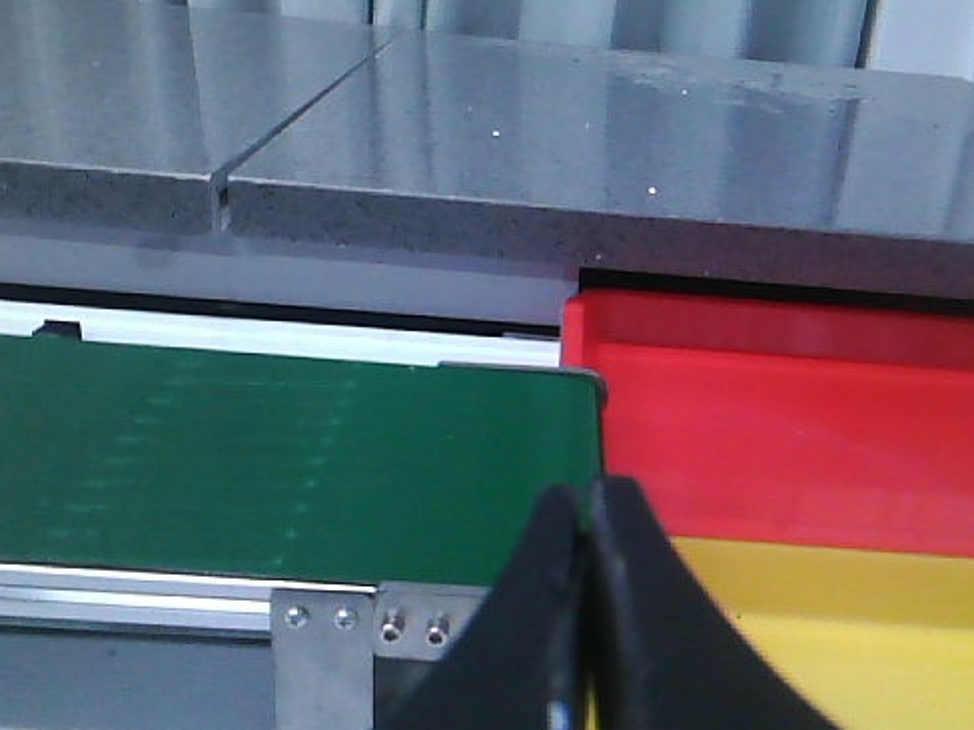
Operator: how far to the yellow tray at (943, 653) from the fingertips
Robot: 35 cm
